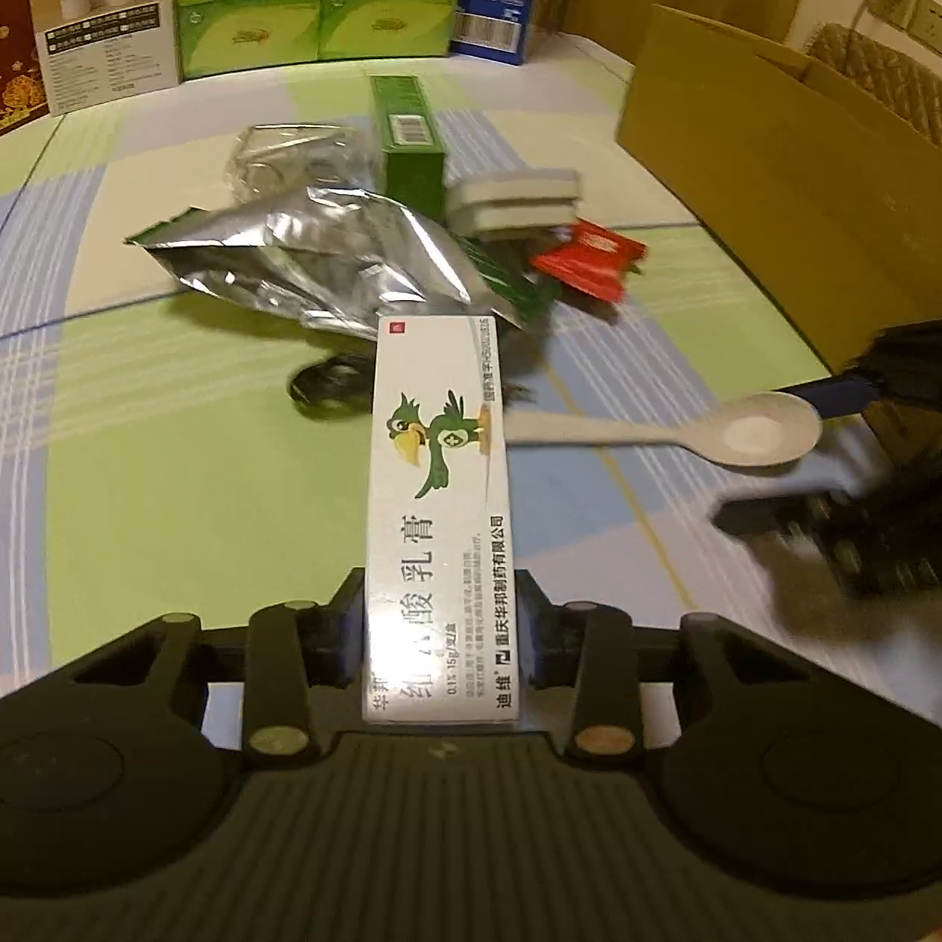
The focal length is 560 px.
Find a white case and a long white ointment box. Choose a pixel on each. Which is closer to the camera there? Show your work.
White case: at (514, 213), depth ≈ 24.0 cm
Long white ointment box: at (440, 495), depth ≈ 14.8 cm
Depths: 14.8 < 24.0
Answer: long white ointment box
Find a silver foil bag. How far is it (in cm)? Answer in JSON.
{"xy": [320, 263], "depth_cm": 21.6}
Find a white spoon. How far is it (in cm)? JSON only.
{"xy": [701, 431], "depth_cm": 22.4}
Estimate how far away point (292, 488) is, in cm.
19.1
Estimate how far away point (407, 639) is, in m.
0.13
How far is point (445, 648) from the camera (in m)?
0.13
